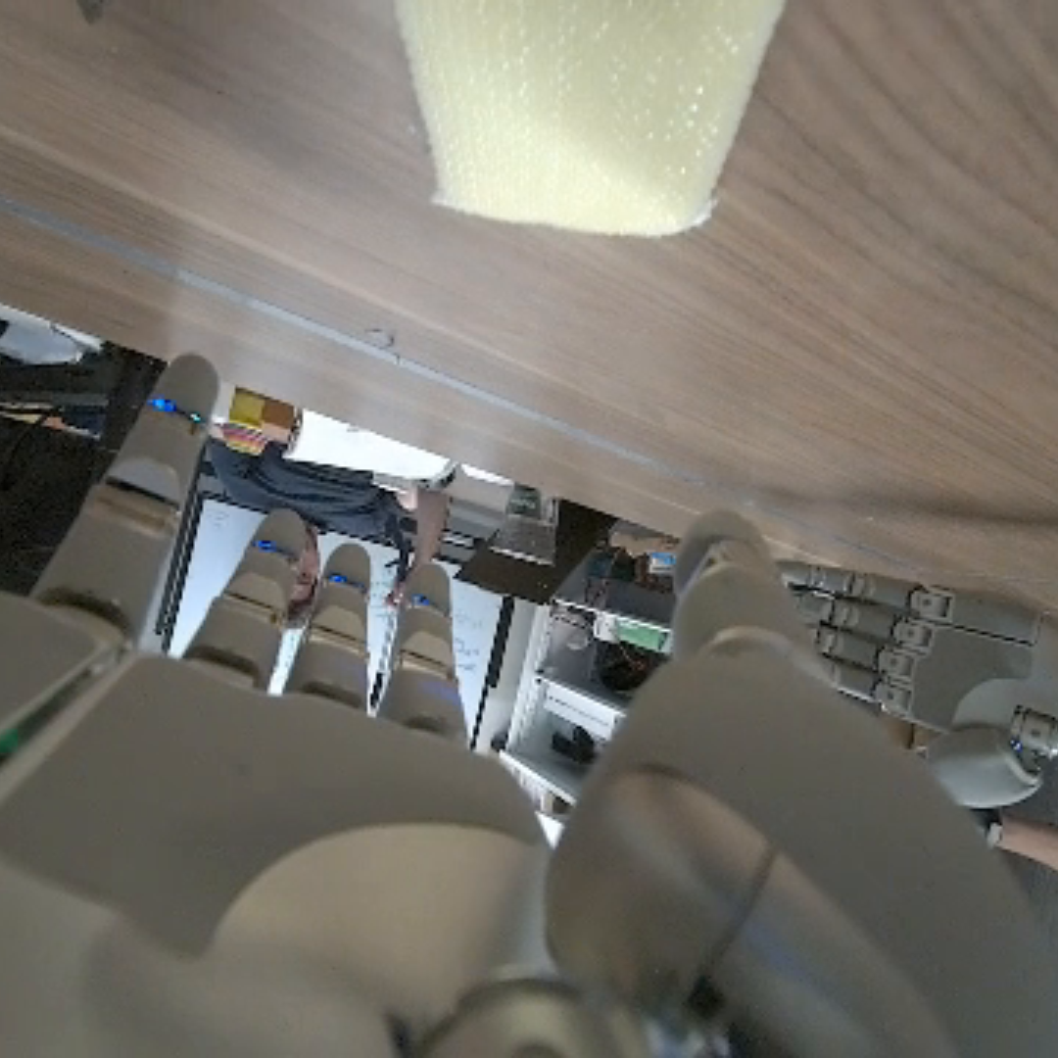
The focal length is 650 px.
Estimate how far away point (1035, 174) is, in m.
0.148
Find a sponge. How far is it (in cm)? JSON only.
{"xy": [583, 116], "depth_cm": 14.3}
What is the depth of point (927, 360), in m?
0.243
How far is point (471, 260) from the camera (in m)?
0.255
